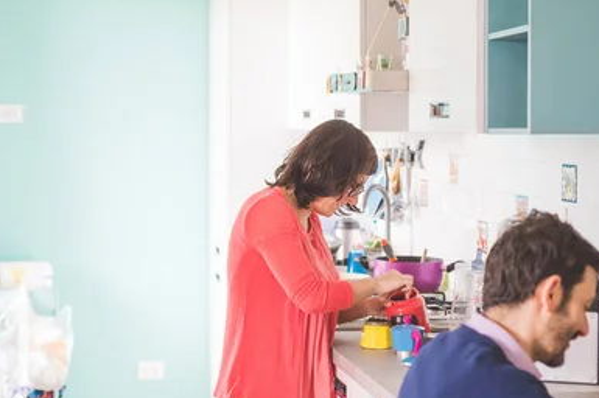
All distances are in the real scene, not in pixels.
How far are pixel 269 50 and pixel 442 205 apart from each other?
1412 millimetres

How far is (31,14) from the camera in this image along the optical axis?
5.98m

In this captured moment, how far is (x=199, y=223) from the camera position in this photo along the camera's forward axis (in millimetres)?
6197

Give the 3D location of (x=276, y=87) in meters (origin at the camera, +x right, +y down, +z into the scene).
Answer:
(-0.10, -0.47, 5.57)

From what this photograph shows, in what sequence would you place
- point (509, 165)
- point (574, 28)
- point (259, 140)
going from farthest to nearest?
point (259, 140) → point (509, 165) → point (574, 28)

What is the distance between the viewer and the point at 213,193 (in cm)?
601

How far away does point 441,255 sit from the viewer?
4.52 metres

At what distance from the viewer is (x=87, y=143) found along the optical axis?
19.9 ft

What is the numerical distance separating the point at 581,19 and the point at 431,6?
0.86 m

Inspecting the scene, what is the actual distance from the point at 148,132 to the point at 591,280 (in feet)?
14.4

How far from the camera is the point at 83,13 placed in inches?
238

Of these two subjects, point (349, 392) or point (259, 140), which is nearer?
point (349, 392)

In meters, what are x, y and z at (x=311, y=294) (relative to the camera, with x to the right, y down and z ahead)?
(0.03, 0.23, 3.10)

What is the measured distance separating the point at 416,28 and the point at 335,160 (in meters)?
0.85

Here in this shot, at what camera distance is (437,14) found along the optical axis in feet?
11.8

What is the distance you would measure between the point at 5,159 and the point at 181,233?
880 mm

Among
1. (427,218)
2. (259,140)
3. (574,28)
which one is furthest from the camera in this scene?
(259,140)

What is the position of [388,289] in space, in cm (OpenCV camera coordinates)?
(23, 23, 336)

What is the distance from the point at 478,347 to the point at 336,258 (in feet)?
10.7

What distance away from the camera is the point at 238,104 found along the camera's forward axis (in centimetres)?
554

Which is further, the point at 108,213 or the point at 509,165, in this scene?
the point at 108,213

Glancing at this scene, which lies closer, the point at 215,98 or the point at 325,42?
the point at 325,42

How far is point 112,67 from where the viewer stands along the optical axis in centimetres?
608
